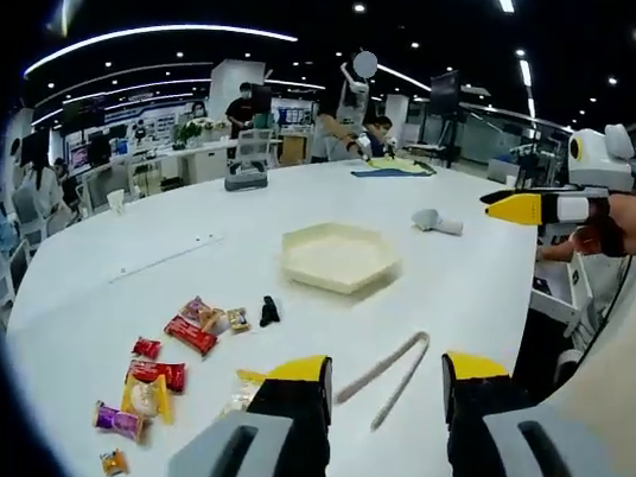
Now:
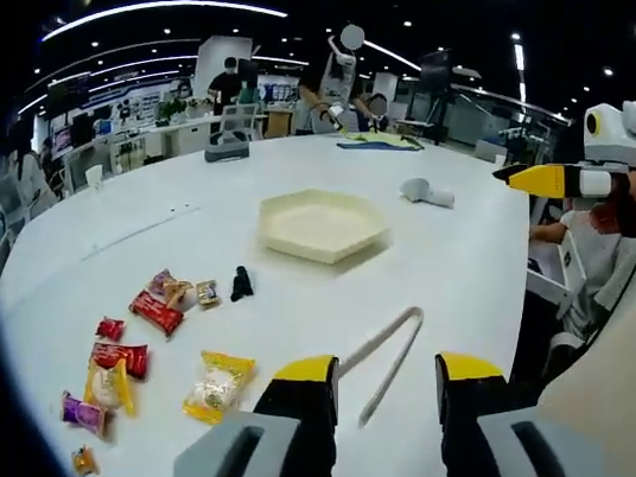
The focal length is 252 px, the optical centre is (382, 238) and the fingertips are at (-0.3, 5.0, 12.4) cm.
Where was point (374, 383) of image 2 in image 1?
[384, 396]
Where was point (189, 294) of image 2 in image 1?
[221, 320]
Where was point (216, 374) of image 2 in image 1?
[250, 388]
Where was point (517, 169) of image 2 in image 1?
[499, 196]
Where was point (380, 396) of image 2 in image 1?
[389, 407]
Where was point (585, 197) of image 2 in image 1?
[563, 222]
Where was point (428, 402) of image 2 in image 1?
[435, 410]
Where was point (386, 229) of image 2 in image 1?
[398, 260]
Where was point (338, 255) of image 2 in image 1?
[355, 286]
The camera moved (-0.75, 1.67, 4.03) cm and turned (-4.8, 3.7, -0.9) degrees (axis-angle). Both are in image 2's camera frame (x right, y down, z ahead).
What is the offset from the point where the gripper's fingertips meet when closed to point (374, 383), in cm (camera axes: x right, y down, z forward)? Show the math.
In image 1: (384, 396)
Lens distortion: too large to triangulate
Estimated depth ≈ 19.1 cm
Right of the camera ≈ -0.7 cm
Down from the camera ≈ 12.5 cm
Offset = (right, down, depth) − fingertips = (-0.7, 12.5, 19.1) − (-0.3, 5.0, 12.4) = (-0.4, 7.5, 6.7) cm
Would the fingertips close on that exact spot? no
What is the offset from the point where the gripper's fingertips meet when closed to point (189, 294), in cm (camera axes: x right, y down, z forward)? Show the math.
In image 1: (221, 320)
Lens distortion: too large to triangulate
Estimated depth ≈ 21.3 cm
Right of the camera ≈ -21.5 cm
Down from the camera ≈ 6.2 cm
Offset = (right, down, depth) − fingertips = (-21.5, 6.2, 21.3) − (-0.3, 5.0, 12.4) = (-21.2, 1.2, 8.9) cm
Would the fingertips close on that exact spot? no
